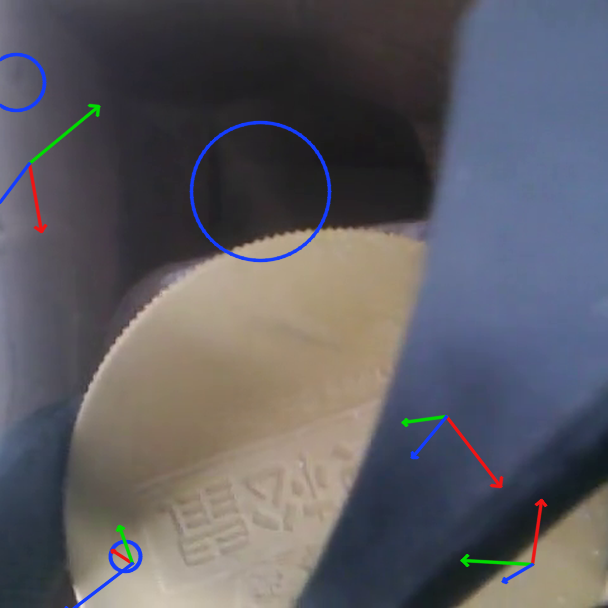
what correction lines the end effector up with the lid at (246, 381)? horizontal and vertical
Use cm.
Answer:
1.5 cm to the left and 2.4 cm up, then it's aligned.
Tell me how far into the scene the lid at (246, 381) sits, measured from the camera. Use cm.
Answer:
Roughly 9.5 cm.
